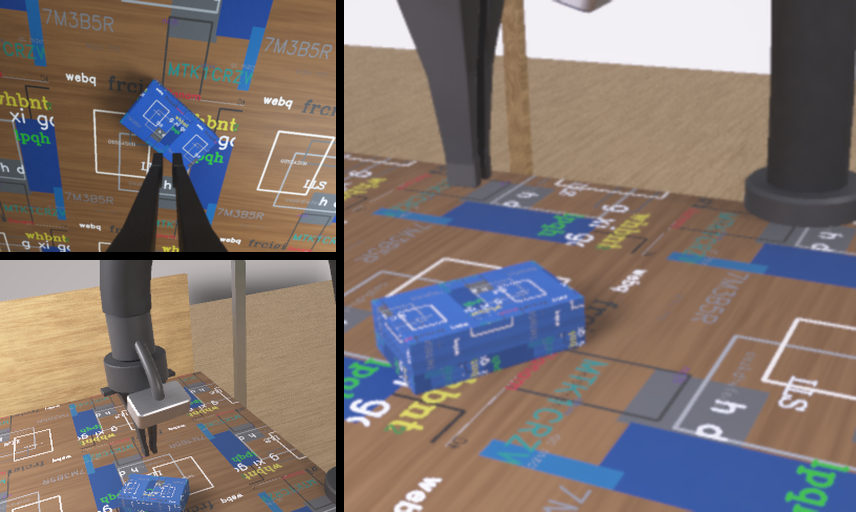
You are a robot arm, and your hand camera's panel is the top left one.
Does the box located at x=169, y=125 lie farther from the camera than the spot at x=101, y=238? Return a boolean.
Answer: False
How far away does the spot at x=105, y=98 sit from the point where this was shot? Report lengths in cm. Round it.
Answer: ~19 cm
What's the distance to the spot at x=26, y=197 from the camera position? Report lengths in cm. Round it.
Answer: ~24 cm
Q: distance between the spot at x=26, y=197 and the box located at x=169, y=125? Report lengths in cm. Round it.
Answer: ~25 cm
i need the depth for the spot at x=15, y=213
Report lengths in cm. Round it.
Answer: ~25 cm
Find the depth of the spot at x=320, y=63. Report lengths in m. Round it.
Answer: ~0.17 m
